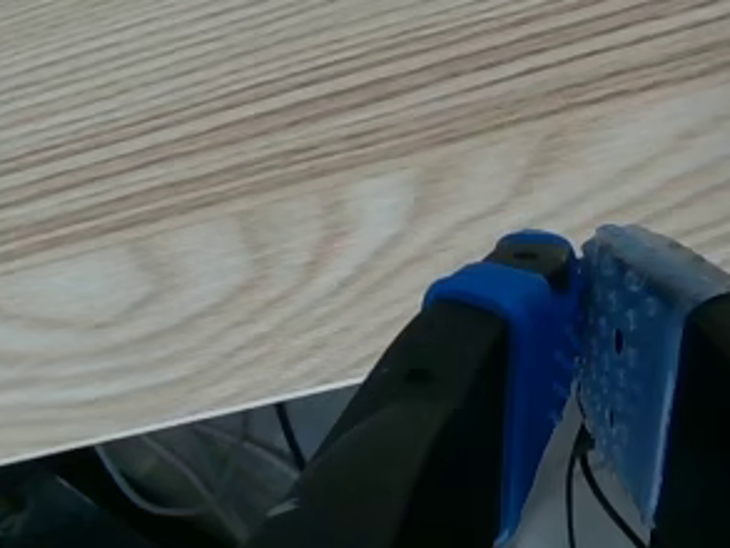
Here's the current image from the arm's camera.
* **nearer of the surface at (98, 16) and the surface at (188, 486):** surface at (98, 16)
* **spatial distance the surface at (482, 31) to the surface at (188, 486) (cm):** 91.3
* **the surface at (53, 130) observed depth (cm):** 19.2
